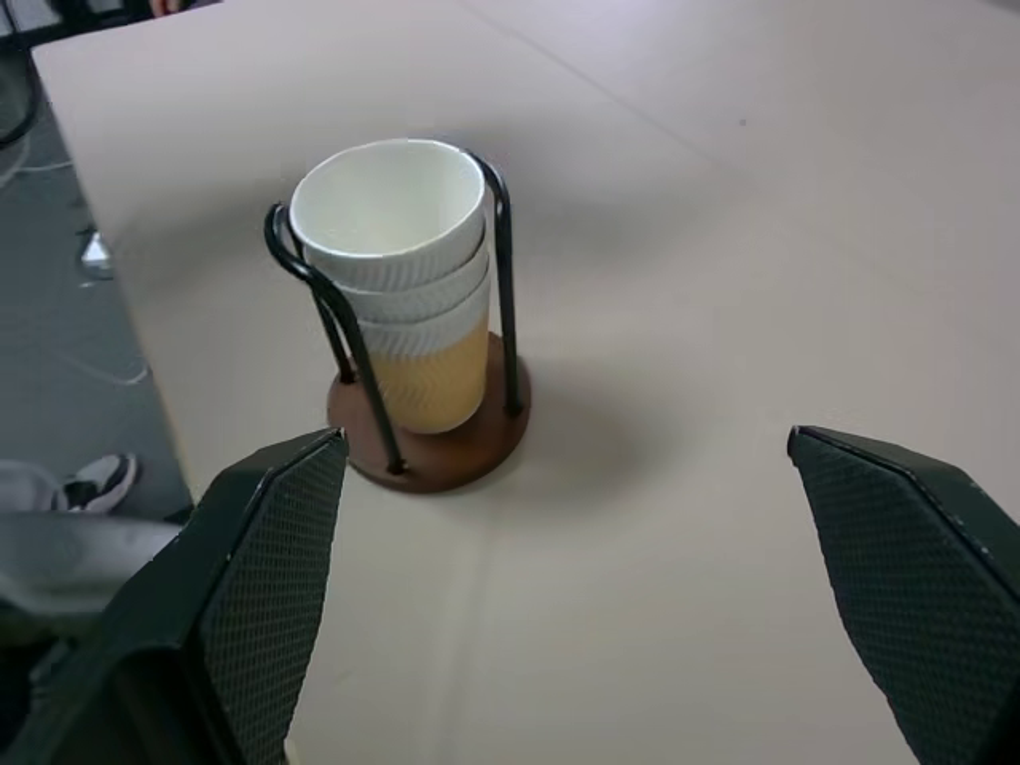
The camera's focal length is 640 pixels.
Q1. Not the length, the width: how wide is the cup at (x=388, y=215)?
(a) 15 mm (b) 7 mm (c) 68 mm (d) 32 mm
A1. c

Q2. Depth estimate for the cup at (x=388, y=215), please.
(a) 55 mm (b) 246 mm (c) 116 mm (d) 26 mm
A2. b

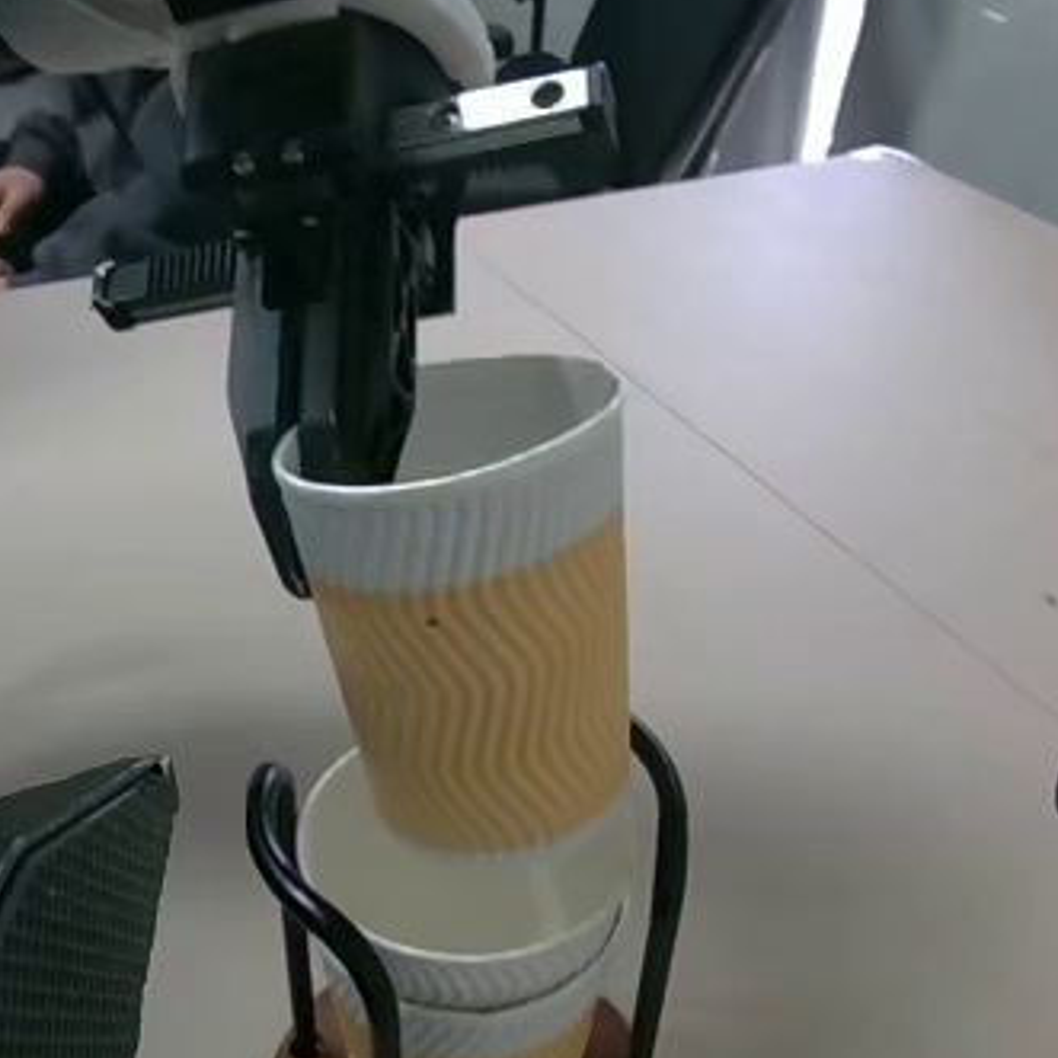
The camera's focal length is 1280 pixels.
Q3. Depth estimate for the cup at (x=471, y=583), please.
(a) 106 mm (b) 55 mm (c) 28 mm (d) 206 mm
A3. d

